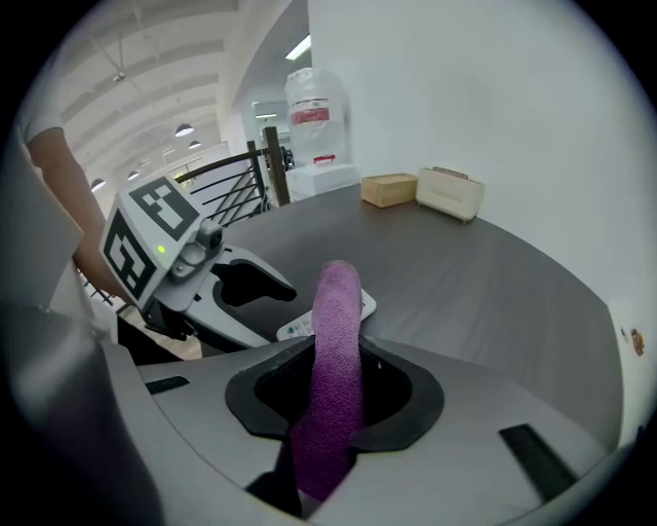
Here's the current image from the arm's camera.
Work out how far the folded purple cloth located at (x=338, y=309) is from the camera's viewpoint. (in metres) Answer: 0.106
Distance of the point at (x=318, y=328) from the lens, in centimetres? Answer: 10.1
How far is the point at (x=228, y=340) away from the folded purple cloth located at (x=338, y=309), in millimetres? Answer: 91
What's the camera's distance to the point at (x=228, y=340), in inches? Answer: 3.9
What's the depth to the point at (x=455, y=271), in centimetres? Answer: 25.5
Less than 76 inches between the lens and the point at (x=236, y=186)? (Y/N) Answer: N.
